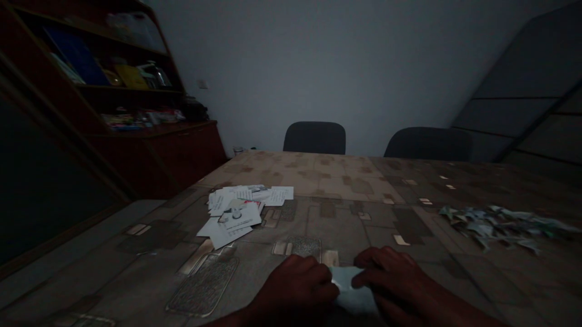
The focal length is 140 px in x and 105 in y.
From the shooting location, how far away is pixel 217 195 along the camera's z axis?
40.7 cm

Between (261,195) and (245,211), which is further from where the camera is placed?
(261,195)

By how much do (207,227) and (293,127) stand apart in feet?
2.693

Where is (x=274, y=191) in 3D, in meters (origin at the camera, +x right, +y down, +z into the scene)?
(-0.047, 0.111, 0.432)

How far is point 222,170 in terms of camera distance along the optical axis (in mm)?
566

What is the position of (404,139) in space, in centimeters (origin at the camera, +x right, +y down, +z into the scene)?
(123.1, -34.5, 145.9)

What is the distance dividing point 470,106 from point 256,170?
2.103 m

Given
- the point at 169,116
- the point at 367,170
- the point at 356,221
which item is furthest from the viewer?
the point at 169,116

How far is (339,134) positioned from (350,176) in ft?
1.642

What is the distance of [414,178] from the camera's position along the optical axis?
19.72 inches

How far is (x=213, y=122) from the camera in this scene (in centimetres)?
164.0

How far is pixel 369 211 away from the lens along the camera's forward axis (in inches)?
13.90

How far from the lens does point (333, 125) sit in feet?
2.981

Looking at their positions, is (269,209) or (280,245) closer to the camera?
(280,245)

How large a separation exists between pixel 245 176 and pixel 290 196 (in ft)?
0.653

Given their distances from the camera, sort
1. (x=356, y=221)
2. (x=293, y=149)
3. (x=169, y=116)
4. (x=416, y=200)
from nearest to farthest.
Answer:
(x=356, y=221) → (x=416, y=200) → (x=293, y=149) → (x=169, y=116)

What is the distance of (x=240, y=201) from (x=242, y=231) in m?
0.093

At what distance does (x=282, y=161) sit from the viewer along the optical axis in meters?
0.638

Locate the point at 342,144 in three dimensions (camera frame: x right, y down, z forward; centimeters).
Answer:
(33.4, -16.1, 89.7)

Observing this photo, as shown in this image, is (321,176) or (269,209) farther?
(321,176)

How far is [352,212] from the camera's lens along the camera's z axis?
1.153ft

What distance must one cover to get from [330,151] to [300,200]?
1.874 ft

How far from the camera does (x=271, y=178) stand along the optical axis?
50.8 cm
